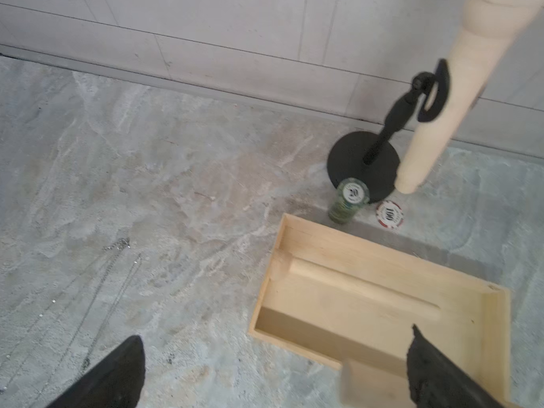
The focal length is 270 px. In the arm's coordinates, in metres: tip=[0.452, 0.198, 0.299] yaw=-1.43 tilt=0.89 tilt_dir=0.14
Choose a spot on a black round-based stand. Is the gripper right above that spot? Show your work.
Black round-based stand: at (346, 165)
Where the gripper would land: (273, 332)
Gap right in the image: about 0.113 m
Gap up in the image: about 0.220 m
Image right, in the arm's axes = (cos(yaw), sin(yaw)) = (cos(-1.43), sin(-1.43)) = (0.140, -0.990)
Image up, in the arm's axes = (-sin(yaw), cos(yaw)) = (0.990, 0.140)
Move = gap right * image right + gap up * image up = 0.113 * (0.140, -0.990) + 0.220 * (0.990, 0.140) = (0.234, -0.081) m
Goal = tip + move = (0.452, 0.198) + (0.234, -0.081) = (0.686, 0.117) m
Length of the move = sqrt(0.234^2 + (-0.081)^2) = 0.248 m
Lined up (within 0.02 m)? 0.248 >= 0.02, so no
